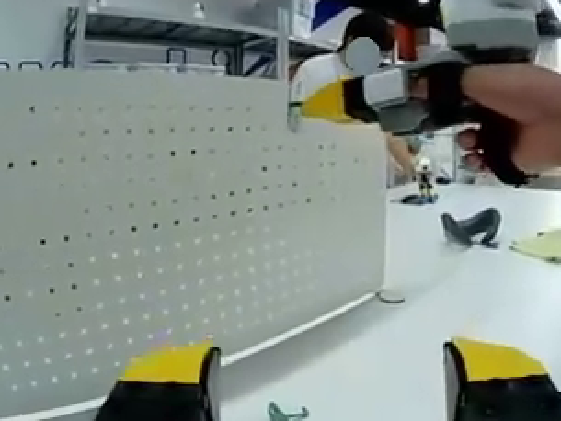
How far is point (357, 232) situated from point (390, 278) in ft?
0.651

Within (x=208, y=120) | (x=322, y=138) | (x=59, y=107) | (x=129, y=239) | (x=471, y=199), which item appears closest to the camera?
(x=59, y=107)

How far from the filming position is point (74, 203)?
35.6 centimetres

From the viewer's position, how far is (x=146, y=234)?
41.2cm

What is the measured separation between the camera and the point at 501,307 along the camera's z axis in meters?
0.580

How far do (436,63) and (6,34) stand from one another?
2824 millimetres

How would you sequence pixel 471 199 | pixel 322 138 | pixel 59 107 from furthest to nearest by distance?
1. pixel 471 199
2. pixel 322 138
3. pixel 59 107

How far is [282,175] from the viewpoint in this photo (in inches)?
20.61

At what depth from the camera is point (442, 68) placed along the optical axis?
0.710 ft

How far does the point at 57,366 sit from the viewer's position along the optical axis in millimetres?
355

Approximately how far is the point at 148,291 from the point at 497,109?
0.388 metres

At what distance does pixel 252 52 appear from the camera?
326.1 cm

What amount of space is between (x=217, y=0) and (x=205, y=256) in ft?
10.355

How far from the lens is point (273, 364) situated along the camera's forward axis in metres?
0.496

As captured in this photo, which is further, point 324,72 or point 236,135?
point 324,72

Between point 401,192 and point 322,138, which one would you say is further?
point 401,192

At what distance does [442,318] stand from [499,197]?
126.0cm

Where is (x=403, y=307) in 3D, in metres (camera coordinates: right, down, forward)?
(0.209, 0.173, 0.638)

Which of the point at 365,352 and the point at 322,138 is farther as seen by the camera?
the point at 322,138

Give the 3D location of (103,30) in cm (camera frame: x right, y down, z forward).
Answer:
(-120.1, -113.5, 217.9)

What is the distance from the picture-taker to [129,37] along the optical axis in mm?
2458

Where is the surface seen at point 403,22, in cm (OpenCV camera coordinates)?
(159.2, -245.6, 450.4)

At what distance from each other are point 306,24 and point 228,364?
3.161 metres
